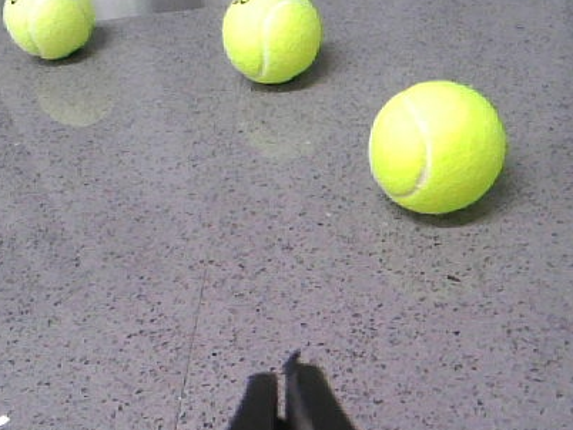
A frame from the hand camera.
### How wide must the gripper open to fit around the ball at (438, 135), in cm?
I'd put it at 6.7cm.

### What is the depth value of the ball at (438, 135), in cm?
Roughly 33.1cm from the viewpoint.

